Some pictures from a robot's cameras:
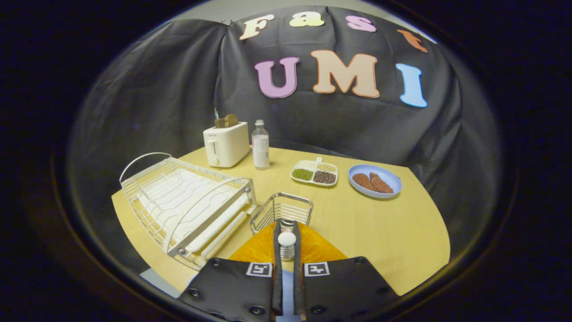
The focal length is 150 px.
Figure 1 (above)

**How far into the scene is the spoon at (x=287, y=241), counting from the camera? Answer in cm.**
It's roughly 10.3 centimeters from the lens.

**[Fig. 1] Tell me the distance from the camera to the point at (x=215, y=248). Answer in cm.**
22.9 centimeters.

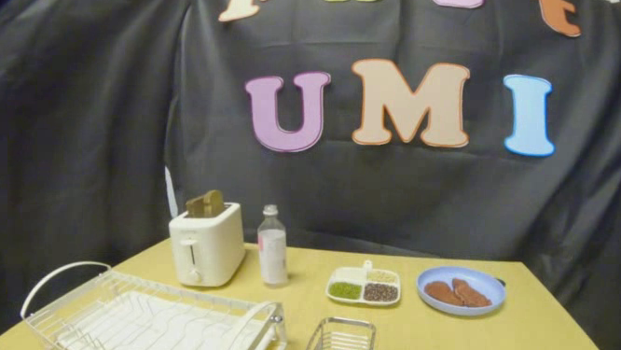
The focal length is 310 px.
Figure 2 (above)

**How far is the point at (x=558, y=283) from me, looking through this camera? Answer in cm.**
Its depth is about 70.3 centimeters.

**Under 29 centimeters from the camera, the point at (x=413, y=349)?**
Nope.

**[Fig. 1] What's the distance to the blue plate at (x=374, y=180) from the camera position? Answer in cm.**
I'd estimate 43.0 centimeters.

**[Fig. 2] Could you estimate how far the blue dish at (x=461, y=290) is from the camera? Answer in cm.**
Roughly 54.4 centimeters.

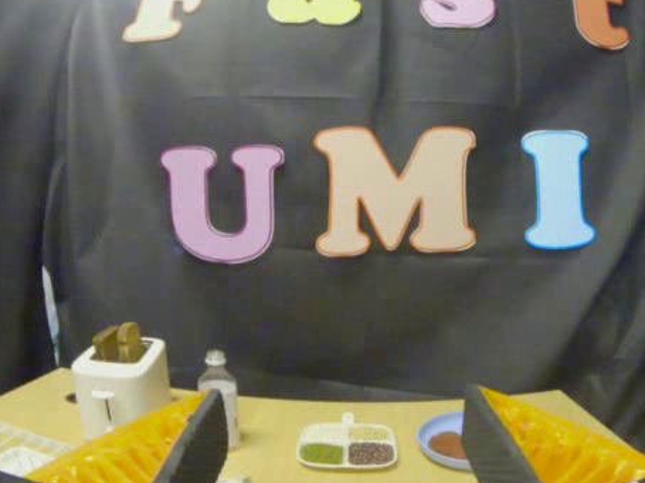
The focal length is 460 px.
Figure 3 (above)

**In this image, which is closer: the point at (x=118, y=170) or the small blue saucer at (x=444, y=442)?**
The small blue saucer at (x=444, y=442) is closest.

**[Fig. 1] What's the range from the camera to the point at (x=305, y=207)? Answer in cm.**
35.2 centimeters or so.

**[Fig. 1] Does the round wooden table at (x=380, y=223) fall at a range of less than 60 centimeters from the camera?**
Yep.

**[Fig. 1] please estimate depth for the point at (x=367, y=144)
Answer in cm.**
The depth is 69.0 centimeters.

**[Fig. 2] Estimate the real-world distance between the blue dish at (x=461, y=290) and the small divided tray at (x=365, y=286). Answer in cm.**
Just about 21.3 centimeters.

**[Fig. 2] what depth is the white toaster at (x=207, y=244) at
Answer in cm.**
Close to 61.2 centimeters.

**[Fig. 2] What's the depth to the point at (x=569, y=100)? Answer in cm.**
I'd estimate 72.0 centimeters.

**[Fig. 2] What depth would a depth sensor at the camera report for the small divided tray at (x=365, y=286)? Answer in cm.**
Roughly 60.7 centimeters.

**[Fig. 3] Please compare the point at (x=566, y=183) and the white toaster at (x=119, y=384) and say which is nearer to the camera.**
Going with the white toaster at (x=119, y=384).

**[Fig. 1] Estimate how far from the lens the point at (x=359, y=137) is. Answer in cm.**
Roughly 69.6 centimeters.

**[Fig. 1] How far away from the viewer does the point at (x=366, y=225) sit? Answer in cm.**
28.3 centimeters from the camera.

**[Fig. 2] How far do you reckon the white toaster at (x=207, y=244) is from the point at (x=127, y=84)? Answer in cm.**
About 81.2 centimeters apart.

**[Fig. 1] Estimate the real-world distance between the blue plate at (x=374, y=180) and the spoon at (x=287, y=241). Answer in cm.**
43.8 centimeters or so.

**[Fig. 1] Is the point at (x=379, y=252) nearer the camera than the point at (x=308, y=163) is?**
Yep.

